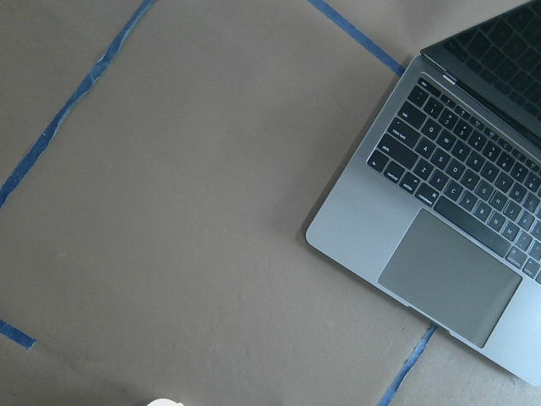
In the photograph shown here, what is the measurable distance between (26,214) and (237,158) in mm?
184

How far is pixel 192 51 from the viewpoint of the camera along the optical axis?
13.78 inches

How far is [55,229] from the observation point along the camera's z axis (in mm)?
334

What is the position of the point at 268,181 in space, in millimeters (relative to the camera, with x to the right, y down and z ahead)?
(-2, -22, 364)

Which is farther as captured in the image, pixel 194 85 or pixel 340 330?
pixel 340 330

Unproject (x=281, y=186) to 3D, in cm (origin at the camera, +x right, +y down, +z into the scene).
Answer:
(1.0, -1.8, 36.7)

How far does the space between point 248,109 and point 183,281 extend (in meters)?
0.166

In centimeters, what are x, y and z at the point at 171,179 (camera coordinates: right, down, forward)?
(-8.9, -2.3, 35.0)

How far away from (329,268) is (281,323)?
2.71 inches

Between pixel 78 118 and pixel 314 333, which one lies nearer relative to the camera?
pixel 78 118

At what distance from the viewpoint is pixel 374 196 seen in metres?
0.379

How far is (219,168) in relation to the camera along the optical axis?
356mm

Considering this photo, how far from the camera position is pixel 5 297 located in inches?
12.95

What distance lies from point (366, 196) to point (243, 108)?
0.142 metres

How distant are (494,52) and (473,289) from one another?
226 mm

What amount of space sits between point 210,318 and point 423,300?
21.0 cm

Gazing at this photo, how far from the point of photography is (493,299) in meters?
0.402

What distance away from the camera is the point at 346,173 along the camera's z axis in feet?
1.225

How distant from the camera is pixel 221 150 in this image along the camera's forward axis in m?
0.356

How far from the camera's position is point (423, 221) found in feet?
1.271

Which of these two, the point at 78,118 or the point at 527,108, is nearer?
the point at 78,118
